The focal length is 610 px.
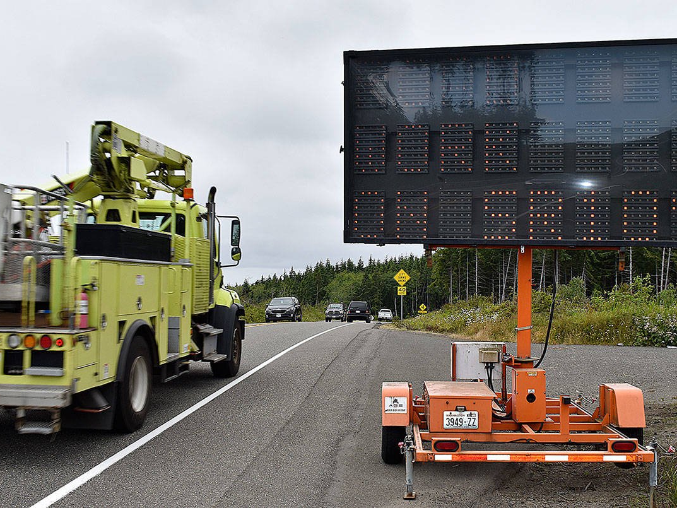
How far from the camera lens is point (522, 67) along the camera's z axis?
653cm

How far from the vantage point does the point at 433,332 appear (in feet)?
84.3

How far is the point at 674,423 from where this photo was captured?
7257 millimetres

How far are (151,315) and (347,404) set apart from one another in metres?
3.19

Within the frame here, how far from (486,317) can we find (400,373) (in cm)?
1317

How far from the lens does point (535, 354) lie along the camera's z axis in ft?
48.5

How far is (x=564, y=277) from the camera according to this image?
7743cm

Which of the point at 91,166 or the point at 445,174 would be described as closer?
the point at 445,174

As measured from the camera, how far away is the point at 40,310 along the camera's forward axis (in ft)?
19.9

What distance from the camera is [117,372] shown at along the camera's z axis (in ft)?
21.7

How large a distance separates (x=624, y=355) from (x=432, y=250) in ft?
34.7

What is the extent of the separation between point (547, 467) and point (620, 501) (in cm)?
106

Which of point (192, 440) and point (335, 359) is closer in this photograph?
point (192, 440)

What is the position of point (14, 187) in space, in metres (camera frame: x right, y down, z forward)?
(-3.15, -0.65, 5.91)

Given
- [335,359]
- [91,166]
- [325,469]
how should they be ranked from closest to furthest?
[325,469]
[91,166]
[335,359]

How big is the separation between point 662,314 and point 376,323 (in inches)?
939

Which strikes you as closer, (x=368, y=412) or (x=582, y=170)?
(x=582, y=170)

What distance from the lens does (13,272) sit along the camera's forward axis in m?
5.87

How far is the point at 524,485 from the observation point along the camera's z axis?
17.8 feet

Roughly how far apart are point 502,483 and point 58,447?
4.55 m

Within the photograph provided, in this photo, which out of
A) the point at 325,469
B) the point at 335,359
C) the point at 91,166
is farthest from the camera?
the point at 335,359

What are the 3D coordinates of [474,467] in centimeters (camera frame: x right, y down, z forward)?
(137, 215, 608)

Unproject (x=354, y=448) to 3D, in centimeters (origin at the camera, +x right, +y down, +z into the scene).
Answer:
(18, 212, 659)
